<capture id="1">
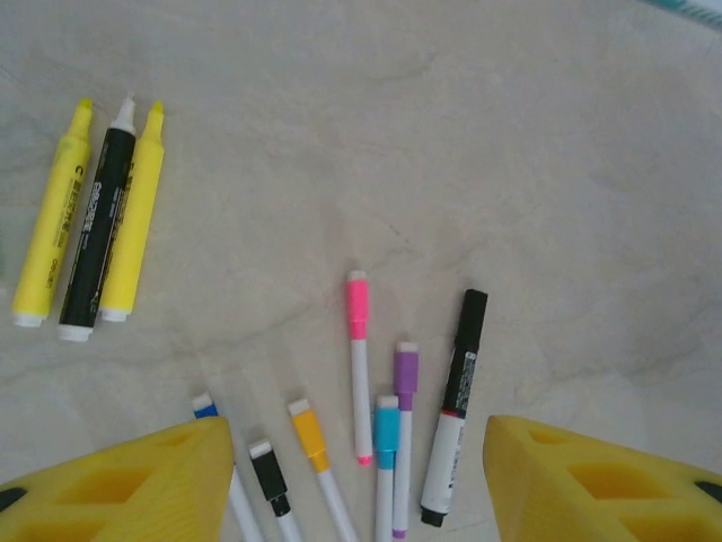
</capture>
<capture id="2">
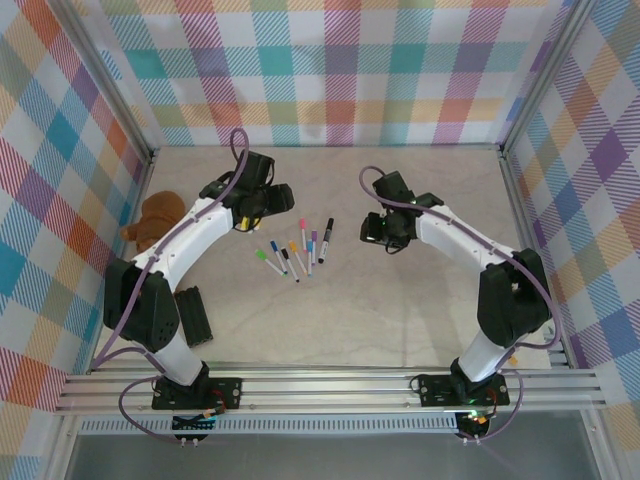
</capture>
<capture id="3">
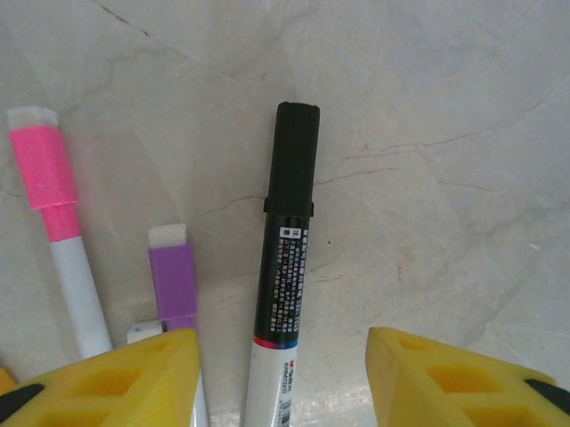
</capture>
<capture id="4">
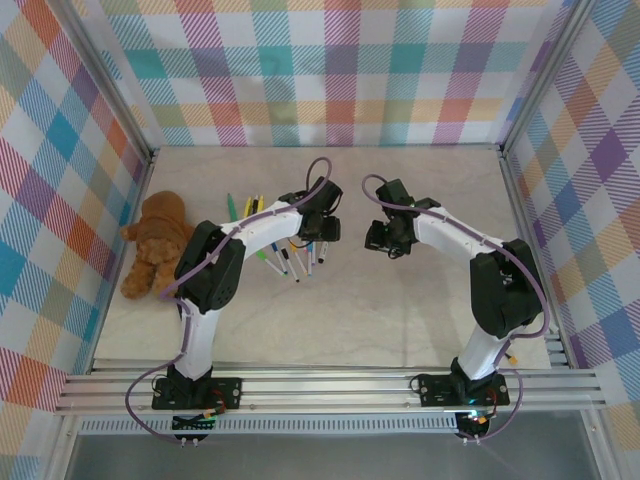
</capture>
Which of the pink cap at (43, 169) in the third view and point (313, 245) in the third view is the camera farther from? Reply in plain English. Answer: Point (313, 245) in the third view sits farther back.
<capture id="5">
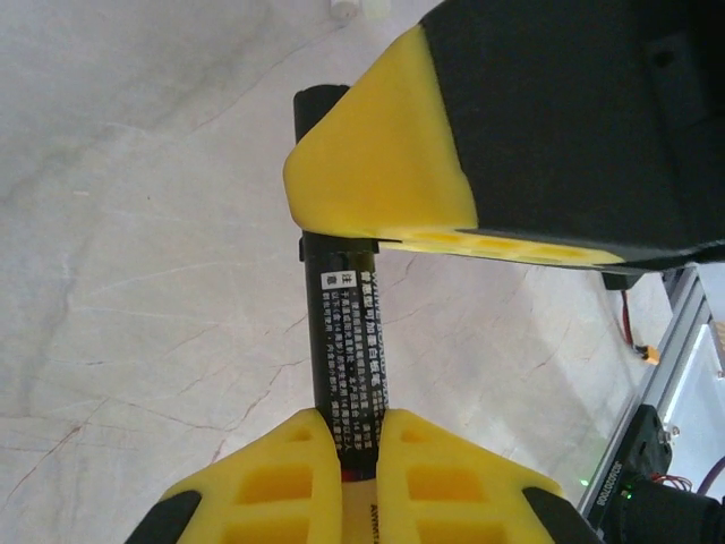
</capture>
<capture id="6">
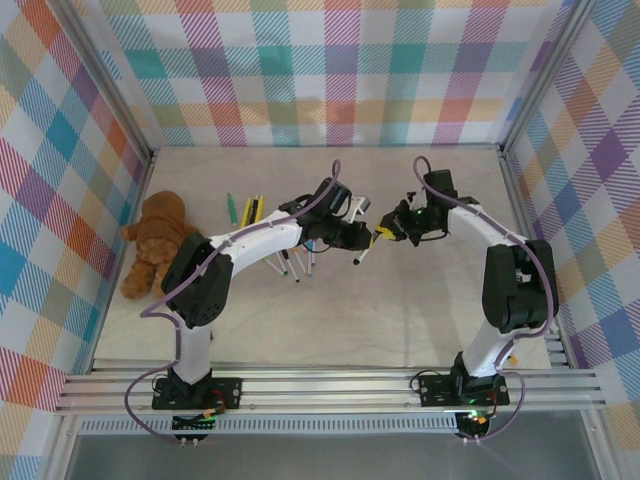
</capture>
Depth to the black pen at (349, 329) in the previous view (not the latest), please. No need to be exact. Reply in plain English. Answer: Roughly 88 millimetres.
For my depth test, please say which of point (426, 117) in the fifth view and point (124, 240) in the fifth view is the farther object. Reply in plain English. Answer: Point (124, 240) in the fifth view is further away.
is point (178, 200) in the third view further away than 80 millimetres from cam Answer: yes
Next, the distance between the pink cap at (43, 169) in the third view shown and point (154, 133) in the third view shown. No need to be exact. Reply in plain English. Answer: Roughly 35 millimetres.
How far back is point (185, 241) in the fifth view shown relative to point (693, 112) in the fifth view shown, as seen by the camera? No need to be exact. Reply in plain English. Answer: Estimated 120 millimetres.
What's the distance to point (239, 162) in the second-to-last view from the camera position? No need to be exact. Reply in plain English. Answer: It's 200 millimetres away.
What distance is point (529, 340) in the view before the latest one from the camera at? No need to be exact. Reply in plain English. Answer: 321 millimetres.
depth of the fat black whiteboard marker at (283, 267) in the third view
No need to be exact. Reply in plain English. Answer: Maybe 115 millimetres.
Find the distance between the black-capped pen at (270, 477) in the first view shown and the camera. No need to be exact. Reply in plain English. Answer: I'd say 237 millimetres.
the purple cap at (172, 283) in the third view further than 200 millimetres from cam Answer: no
